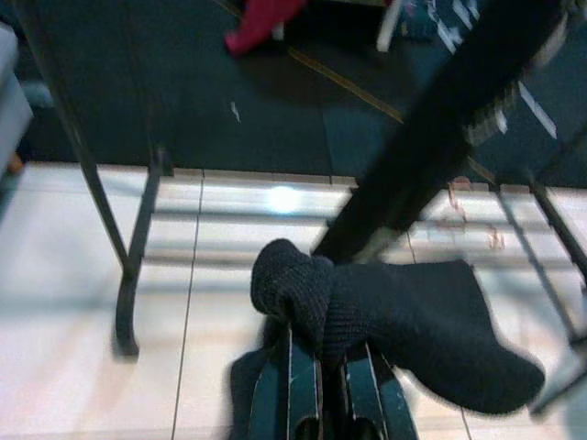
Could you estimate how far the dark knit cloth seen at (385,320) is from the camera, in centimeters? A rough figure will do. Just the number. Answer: 9
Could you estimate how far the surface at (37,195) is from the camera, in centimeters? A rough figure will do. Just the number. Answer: 95
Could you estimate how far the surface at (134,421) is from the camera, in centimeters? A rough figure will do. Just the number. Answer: 70
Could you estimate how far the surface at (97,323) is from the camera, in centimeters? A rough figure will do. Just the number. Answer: 79
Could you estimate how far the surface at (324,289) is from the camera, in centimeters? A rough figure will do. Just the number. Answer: 9
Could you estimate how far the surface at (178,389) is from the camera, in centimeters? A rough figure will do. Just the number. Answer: 74
